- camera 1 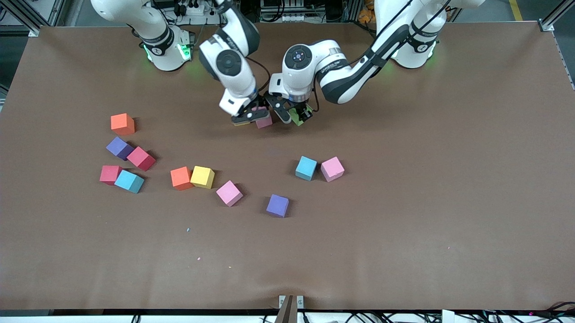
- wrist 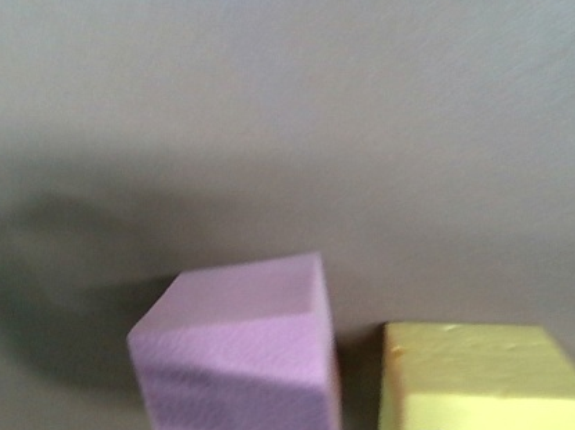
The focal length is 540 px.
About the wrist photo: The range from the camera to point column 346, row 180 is 212 millimetres.
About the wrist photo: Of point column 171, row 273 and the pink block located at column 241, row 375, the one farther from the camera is point column 171, row 273.
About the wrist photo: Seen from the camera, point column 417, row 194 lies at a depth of 210 millimetres.
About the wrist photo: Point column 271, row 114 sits 210 millimetres from the camera.
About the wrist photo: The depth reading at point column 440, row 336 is 210 millimetres.
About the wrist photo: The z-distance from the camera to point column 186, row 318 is 165 millimetres.
